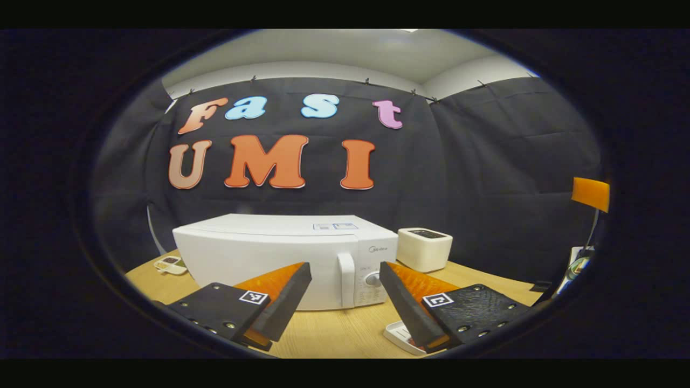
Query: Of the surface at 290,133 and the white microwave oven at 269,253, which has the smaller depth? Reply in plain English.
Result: Weighing the surface at 290,133 against the white microwave oven at 269,253 for camera distance, the nearer is the white microwave oven at 269,253.
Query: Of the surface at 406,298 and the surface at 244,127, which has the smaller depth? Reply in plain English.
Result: Weighing the surface at 406,298 against the surface at 244,127 for camera distance, the nearer is the surface at 406,298.
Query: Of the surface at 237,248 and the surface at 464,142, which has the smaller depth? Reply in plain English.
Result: Weighing the surface at 237,248 against the surface at 464,142 for camera distance, the nearer is the surface at 237,248.
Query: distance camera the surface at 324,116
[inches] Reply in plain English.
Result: Measured from the camera, the surface at 324,116 is 30.9 inches away.
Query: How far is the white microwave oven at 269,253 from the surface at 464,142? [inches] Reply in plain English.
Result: The real-world distance between the white microwave oven at 269,253 and the surface at 464,142 is approximately 42.2 inches.
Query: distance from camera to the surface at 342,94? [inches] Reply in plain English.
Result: From the viewpoint of this photo, the surface at 342,94 is 32.4 inches away.
